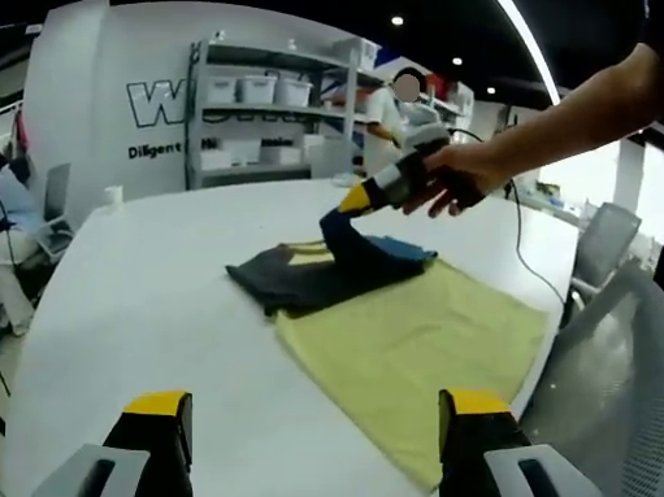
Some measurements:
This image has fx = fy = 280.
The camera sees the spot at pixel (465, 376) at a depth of 23.7 centimetres.
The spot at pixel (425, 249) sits 56.9 centimetres from the camera.
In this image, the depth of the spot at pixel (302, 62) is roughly 239.8 centimetres.
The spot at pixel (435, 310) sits 34.9 centimetres from the camera.
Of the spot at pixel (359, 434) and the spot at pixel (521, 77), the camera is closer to the spot at pixel (359, 434).
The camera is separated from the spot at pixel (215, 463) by 13.7 centimetres.
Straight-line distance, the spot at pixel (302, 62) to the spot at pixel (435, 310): 291.7 centimetres.
